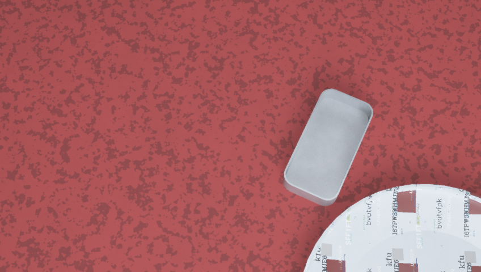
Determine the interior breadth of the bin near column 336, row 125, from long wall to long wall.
5.3 cm.
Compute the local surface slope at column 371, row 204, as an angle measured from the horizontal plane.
31 deg.
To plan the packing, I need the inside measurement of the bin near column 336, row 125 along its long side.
10.9 cm.
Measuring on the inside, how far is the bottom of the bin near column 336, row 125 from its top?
1.8 cm.
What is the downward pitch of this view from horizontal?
68 deg.
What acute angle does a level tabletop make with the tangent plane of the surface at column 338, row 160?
0 deg.
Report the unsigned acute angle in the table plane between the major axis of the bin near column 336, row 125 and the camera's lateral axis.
65 deg.
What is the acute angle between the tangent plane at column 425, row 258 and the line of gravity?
90 deg.
